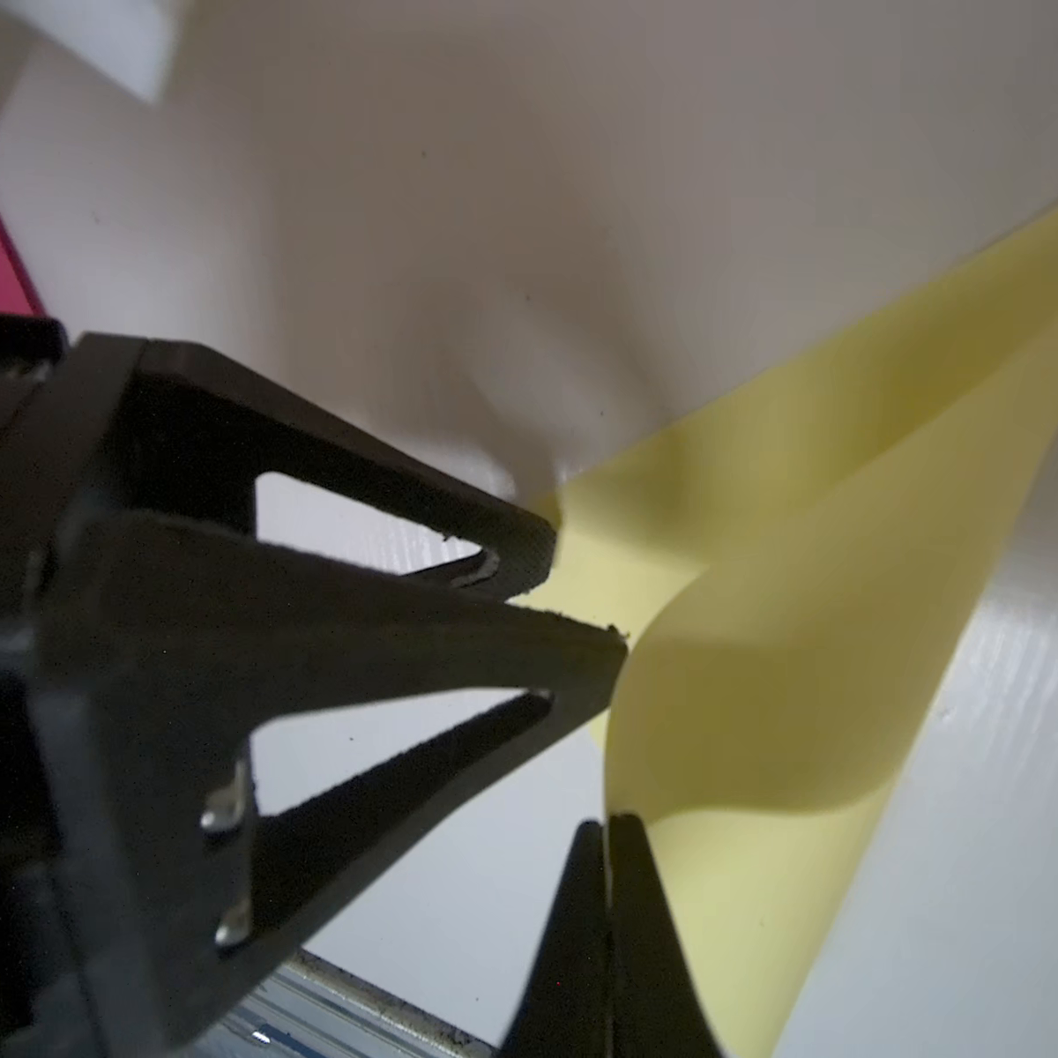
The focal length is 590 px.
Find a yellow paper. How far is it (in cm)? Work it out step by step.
Pixel: (910, 450)
Endpoints: (653, 436), (982, 586)
Apparent size = √((982 − 653)² + (586 − 436)²) = 362 px
Actual size ≈ 6.6 cm
Depth = focal length × actual size / apparent size = 590 × 6.6 / 362 = 10.8 cm
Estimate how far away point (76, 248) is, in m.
0.16
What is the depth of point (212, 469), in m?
0.10
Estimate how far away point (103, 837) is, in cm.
6.3
